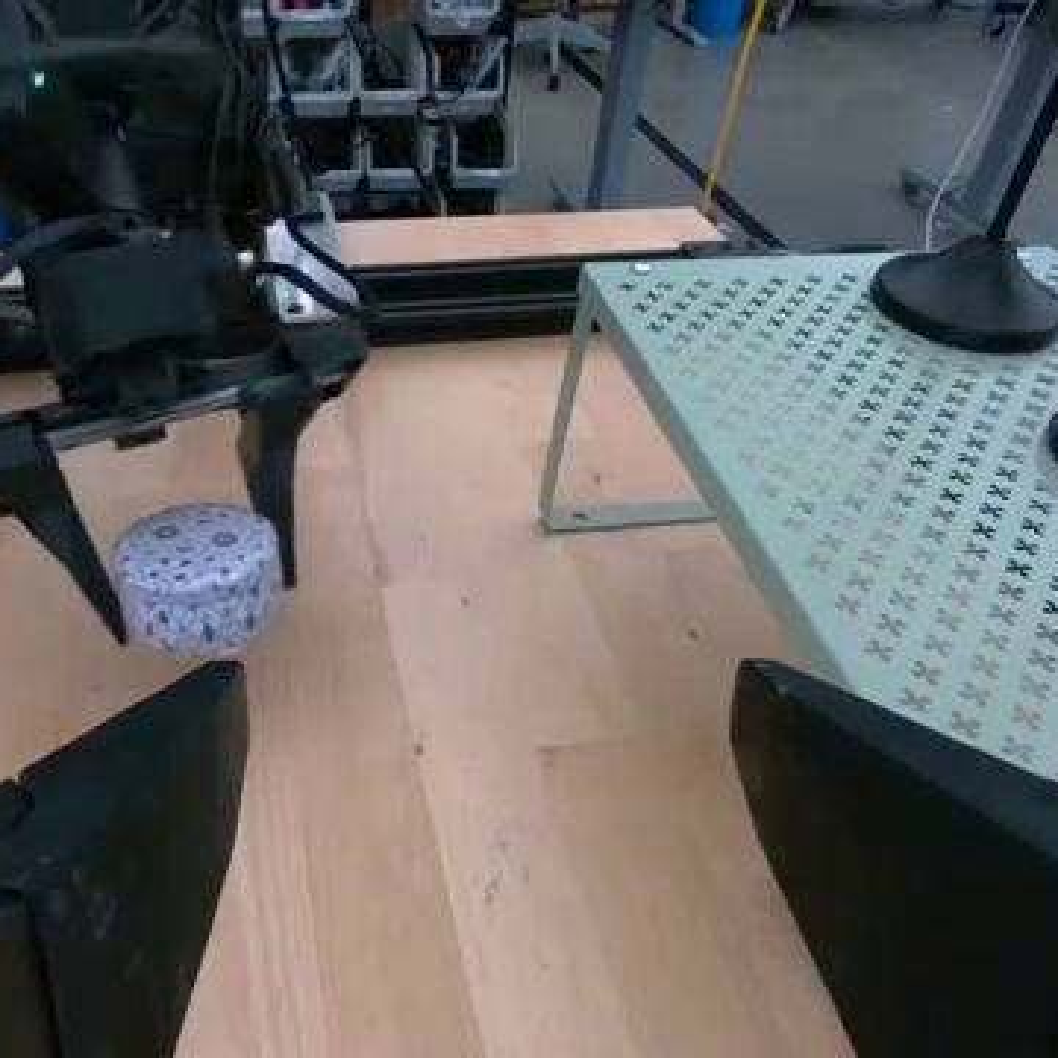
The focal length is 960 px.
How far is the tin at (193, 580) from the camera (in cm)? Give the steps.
True size ≈ 5.8 cm
Edge pixels: (116, 580), (280, 580)
Apparent size = 280 - 116 = 164 px
Depth = focal length × true size / apparent size = 960 × 5.8 / 164 = 34.0 cm
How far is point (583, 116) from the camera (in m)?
3.215
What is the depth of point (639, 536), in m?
0.470
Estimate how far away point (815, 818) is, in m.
0.088
